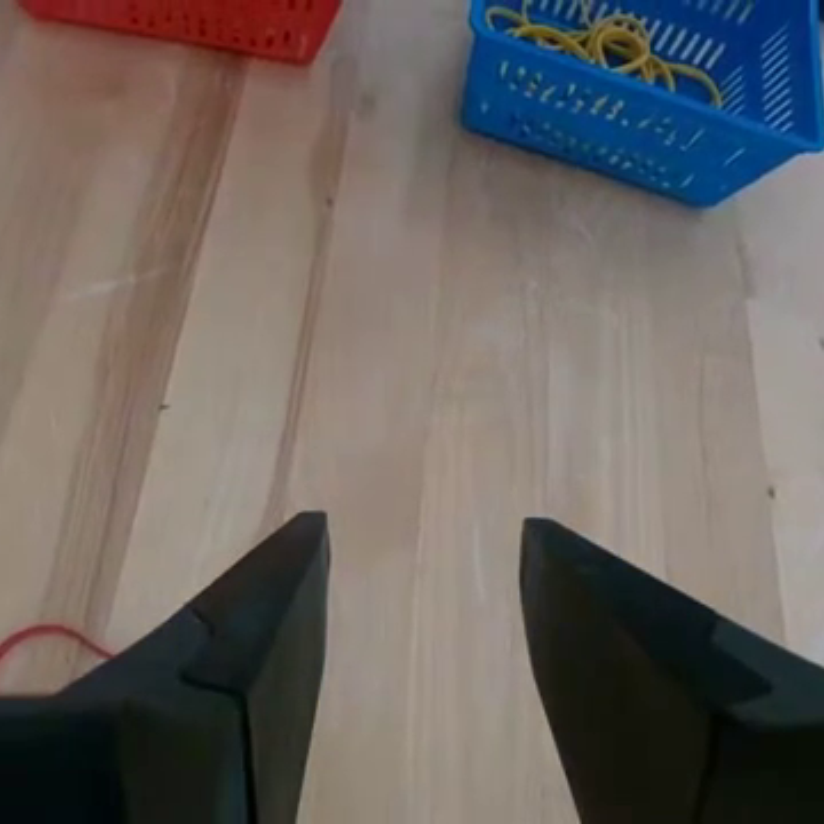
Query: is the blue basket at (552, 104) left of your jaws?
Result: No
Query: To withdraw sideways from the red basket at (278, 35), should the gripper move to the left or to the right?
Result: Right
